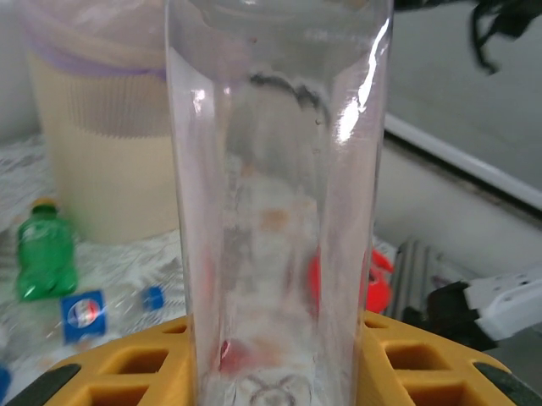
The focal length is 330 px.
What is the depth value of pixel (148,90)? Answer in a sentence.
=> I'd say 34.0 cm.
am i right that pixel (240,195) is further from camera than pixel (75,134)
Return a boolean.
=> false
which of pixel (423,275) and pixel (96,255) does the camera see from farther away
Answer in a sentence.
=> Pixel (423,275) is further away.
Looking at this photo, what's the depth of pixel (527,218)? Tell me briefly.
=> 70.2 cm or so.
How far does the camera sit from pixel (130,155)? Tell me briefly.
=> Approximately 39.0 cm.
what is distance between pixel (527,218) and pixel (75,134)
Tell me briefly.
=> About 84.3 cm.
